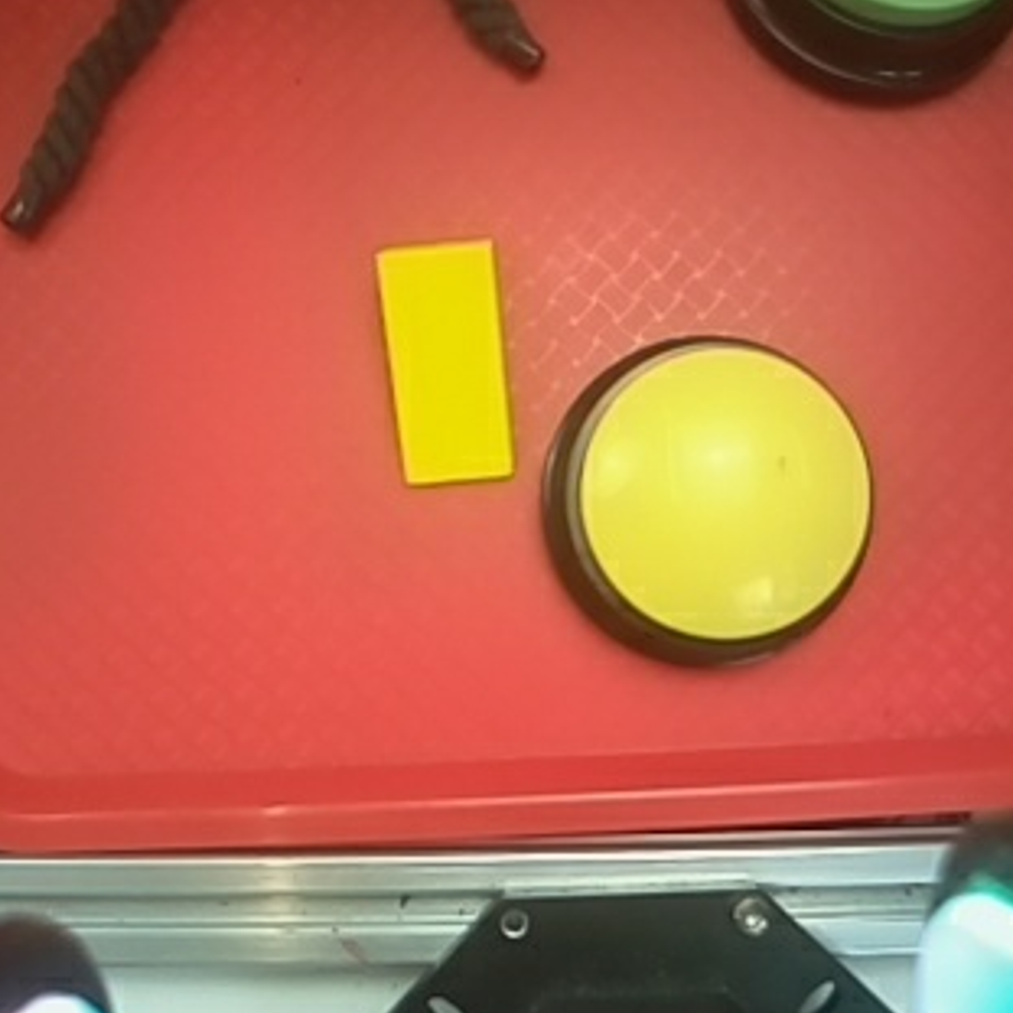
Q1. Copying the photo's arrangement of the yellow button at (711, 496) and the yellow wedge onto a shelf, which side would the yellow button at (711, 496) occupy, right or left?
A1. Right.

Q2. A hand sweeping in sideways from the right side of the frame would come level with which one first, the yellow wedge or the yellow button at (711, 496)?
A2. The yellow button.

